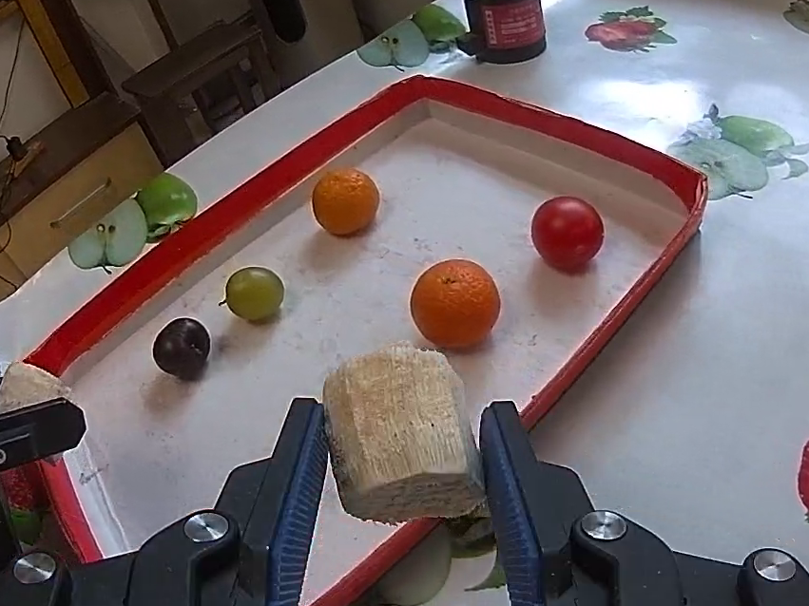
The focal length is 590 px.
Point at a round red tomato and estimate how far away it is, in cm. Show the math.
Position in the image: (566, 226)
Opposite edges: (541, 205), (592, 257)
Apparent size = √((592 − 541)² + (257 − 205)²) = 73 px
Real size ≈ 3.2 cm
Distance from the camera = focal length × real size ÷ apparent size = 590 × 3.2 ÷ 73 = 25.9 cm
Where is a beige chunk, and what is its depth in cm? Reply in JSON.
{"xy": [402, 436], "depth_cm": 10.5}
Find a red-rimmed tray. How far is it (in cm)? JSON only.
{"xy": [460, 162], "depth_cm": 33.3}
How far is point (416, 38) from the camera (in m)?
0.447
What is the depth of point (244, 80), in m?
1.768
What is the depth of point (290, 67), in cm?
207.5
